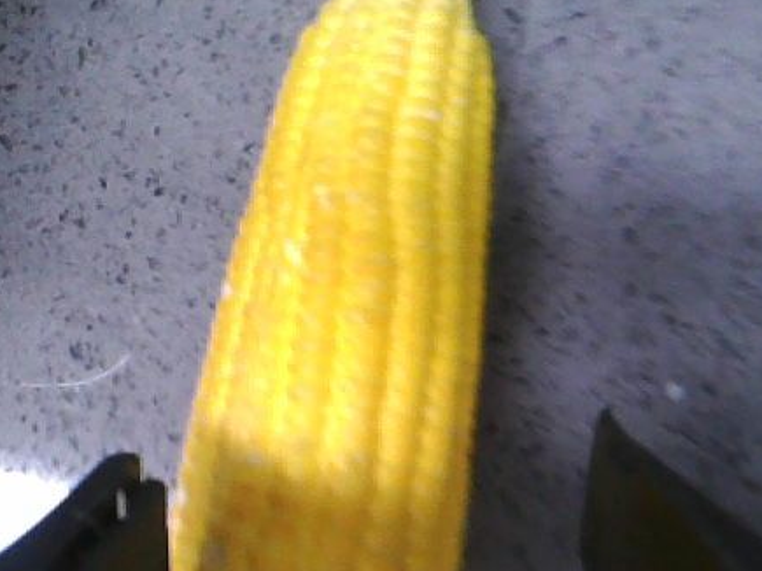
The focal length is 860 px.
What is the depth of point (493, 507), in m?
0.17
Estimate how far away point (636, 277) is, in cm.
18.0
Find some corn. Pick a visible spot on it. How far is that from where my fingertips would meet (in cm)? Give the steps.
Where the fingertips would meet: at (375, 510), depth ≈ 11.7 cm
Corn: at (351, 382), depth ≈ 13.5 cm
Forward = object depth - fingertip depth = 13.5 - 11.7 = 1.8 cm
Right of the fingertips ≈ -0.3 cm
Down from the fingertips ≈ -1.5 cm
Total distance = √(forward² + right² + down²) = √(1.8² + (-0.3)² + (-1.5)²) = 2.4 cm
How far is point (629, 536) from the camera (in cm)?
9.8
